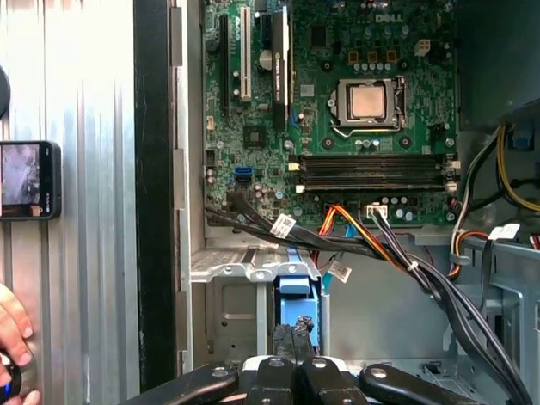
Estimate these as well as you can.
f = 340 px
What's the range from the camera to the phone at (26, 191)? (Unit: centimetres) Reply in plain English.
The phone at (26, 191) lies at roughly 33.8cm from the camera.

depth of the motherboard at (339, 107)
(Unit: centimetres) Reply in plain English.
Relative to the camera, the motherboard at (339, 107) sits at a depth of 32.6cm.

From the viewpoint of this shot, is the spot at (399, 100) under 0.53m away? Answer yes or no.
Yes.

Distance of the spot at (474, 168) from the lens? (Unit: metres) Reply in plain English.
From the lens, the spot at (474, 168) is about 0.322m away.

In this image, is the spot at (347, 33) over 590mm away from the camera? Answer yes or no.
No.

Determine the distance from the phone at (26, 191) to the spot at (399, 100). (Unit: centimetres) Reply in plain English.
The 3D distance between the phone at (26, 191) and the spot at (399, 100) comes to 38.0cm.

